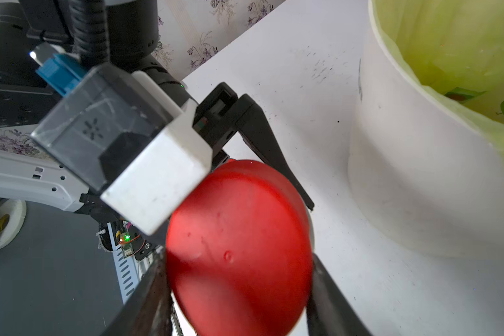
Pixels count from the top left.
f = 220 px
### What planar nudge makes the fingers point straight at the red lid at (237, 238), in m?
0.002 m to the left, then 0.026 m up

